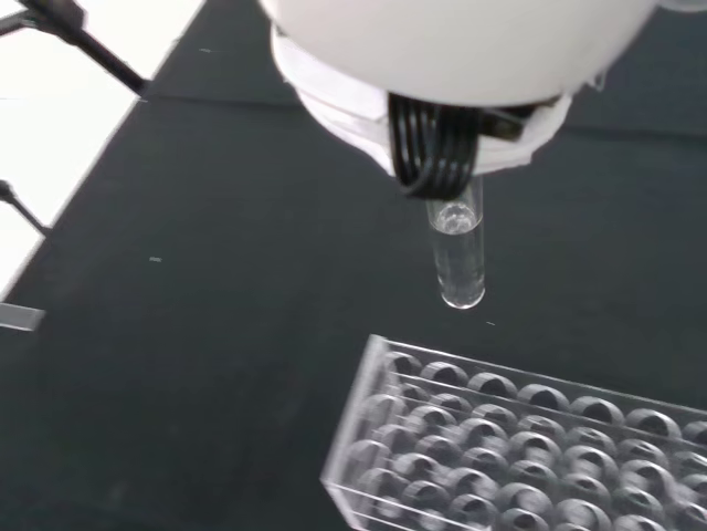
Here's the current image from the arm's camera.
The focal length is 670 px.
Query: From this vantage point, how far off is the rack at (519, 443)? (Unit: cm) No need to be exact. Digits only.
Result: 38
Query: What is the distance between the camera and the point at (590, 211)? (Unit: cm) No need to be exact. Digits only.
Result: 47
Query: Which one is closer up, the point at (613, 269) or the point at (172, 51)?
Result: point at (613, 269)
Query: what is distance of the point at (212, 252) to the camera
(Unit: cm) No need to be exact. Digits only.
Result: 50
Query: camera to the point at (166, 264) distance pls
(Unit: cm) No need to be exact. Digits only.
Result: 50
